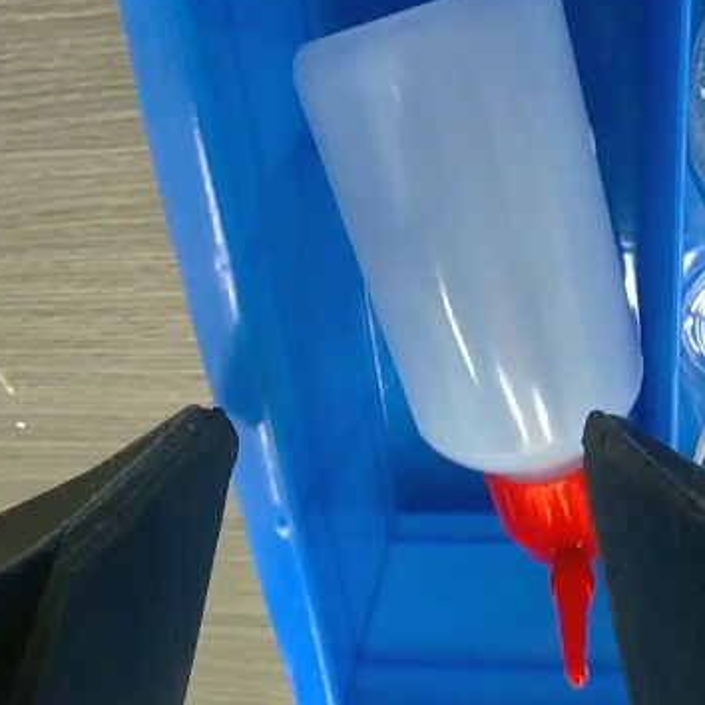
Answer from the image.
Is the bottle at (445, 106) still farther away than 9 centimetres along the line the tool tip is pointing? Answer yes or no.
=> no
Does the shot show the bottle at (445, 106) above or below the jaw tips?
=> above
